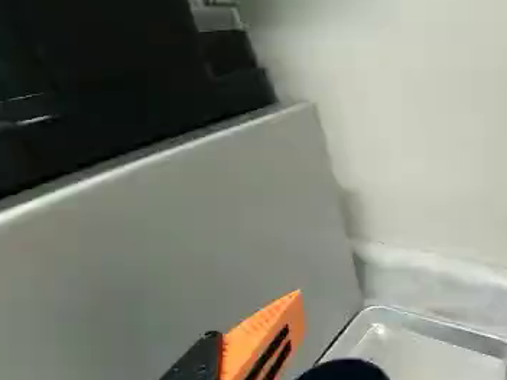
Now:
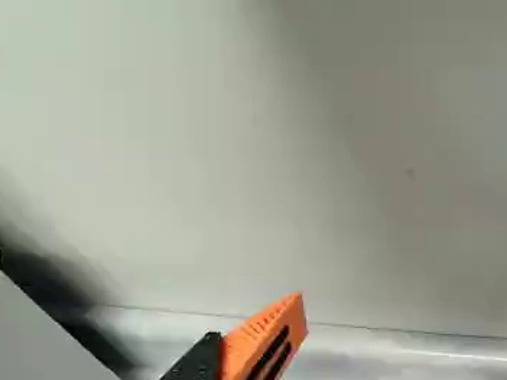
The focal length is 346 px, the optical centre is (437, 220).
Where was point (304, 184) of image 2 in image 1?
out of view
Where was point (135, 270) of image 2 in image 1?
[400, 207]
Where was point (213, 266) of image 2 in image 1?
[475, 207]
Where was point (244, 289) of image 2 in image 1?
[491, 233]
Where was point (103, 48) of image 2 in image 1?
[491, 10]
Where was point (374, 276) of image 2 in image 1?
out of view
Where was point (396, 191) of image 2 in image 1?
out of view
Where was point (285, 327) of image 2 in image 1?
on the gripper
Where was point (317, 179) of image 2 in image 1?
out of view
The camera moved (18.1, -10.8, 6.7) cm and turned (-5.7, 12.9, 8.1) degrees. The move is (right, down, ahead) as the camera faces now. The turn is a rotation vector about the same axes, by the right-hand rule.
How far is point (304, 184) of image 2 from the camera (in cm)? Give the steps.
Match in image 1: out of view, so can't triangulate
Depth by eye: about 28.4 cm
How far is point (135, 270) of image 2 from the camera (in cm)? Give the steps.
Match in image 1: (400, 207)
Lens distortion: small
With the camera's turn undone = (400, 207) rotated by (5.7, -12.9, -8.1) degrees = (313, 182)
Shift in x = 313 - 135 = 178 px
Pixels from centre = 313 - 437 = -124 px
Depth = (focal length * move right - pixels from centre * move ahead) / shift = (346 * 18.1 - (-124) * 6.7) / 178 = (6262.6 - (-830.8)) / 178 = 7093.4 / 178 = 39.9 cm
